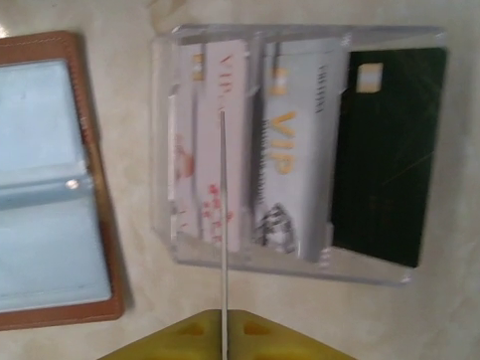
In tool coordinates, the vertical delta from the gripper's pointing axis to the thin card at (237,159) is 0.7 centimeters up.
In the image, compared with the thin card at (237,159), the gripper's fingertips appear lower.
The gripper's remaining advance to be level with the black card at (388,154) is 7.6 centimeters.
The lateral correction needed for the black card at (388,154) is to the right.
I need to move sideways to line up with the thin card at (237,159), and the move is 0.6 centimeters right.
